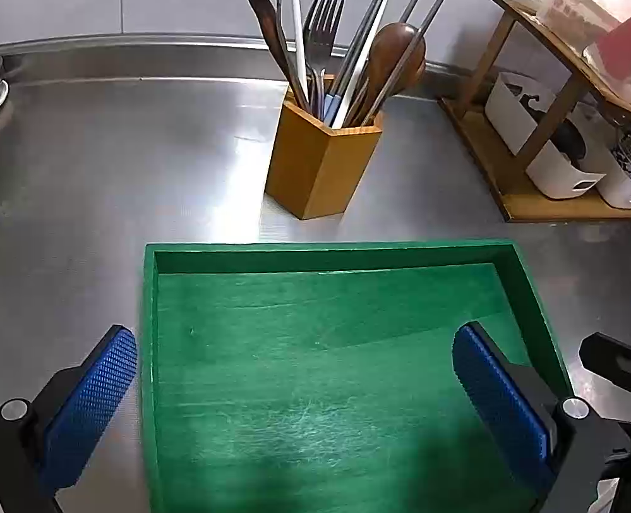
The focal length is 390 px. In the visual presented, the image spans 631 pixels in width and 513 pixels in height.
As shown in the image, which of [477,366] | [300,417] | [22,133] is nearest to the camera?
[477,366]

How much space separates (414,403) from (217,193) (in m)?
0.24

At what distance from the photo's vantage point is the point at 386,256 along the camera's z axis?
0.31m

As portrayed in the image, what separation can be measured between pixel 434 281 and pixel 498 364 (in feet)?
0.82

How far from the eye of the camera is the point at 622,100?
0.967 feet

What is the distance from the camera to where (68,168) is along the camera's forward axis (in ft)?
1.01

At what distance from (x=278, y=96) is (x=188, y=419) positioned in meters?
0.37

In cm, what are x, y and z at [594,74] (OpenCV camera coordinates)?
(31.3, -18.9, 31.2)

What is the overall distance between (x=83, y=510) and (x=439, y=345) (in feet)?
0.95

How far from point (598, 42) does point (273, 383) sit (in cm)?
48.6

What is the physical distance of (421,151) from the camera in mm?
452

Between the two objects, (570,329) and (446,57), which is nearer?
(570,329)

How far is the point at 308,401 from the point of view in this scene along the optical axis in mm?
252

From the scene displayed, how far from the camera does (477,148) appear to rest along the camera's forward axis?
18.59 inches

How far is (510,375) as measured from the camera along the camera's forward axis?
84 mm

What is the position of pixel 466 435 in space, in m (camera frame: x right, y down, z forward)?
(0.116, 0.140, 0.262)

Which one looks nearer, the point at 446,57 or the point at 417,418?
the point at 417,418

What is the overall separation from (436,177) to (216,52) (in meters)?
0.30

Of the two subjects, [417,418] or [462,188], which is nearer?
[417,418]

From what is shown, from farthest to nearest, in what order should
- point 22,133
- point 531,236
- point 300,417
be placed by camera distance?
point 531,236, point 22,133, point 300,417

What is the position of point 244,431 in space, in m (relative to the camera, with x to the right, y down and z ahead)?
(-0.044, 0.113, 0.231)

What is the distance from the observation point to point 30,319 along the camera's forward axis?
231mm

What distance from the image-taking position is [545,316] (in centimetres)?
30.1
